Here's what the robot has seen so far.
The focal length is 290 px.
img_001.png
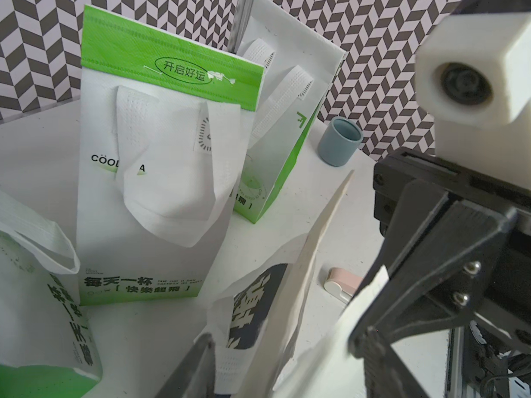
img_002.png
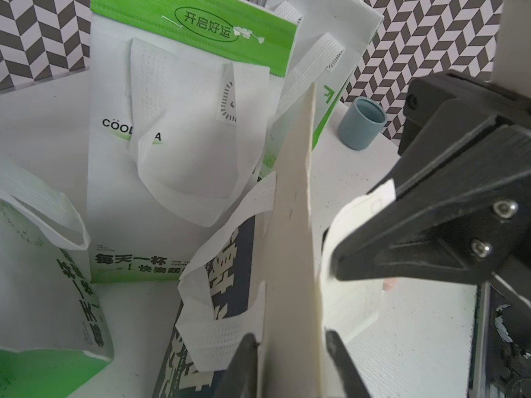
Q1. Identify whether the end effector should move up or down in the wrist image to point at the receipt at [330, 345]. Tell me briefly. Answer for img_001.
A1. Should be down.

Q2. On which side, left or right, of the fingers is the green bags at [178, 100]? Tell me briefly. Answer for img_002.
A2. Left.

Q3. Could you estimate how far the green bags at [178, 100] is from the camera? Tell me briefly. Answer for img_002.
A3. It's 18.1 cm away.

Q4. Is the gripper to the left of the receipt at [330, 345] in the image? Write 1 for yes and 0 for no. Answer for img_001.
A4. 1

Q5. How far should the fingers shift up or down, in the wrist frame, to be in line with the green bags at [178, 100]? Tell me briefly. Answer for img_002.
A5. Should be 4.6 cm up.

